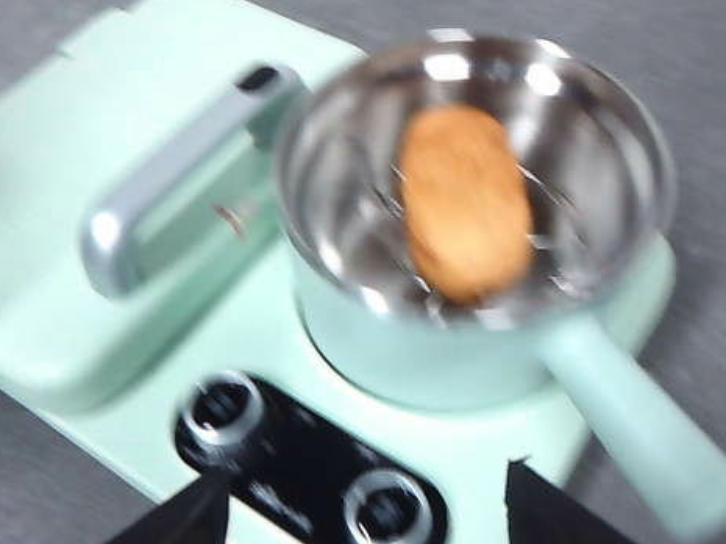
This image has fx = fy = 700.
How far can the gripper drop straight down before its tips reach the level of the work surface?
22.7 cm

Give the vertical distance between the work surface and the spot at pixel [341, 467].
5.7 cm

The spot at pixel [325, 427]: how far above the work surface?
5.6 cm

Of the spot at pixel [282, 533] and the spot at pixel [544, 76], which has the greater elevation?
the spot at pixel [544, 76]

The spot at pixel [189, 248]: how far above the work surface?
9.0 cm

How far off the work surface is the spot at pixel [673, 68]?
0.0 cm

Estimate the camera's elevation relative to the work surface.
34.7 cm

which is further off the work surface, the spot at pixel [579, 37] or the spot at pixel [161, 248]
the spot at pixel [161, 248]

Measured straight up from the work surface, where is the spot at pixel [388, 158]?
10.7 cm

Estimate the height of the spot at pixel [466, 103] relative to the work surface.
12.4 cm

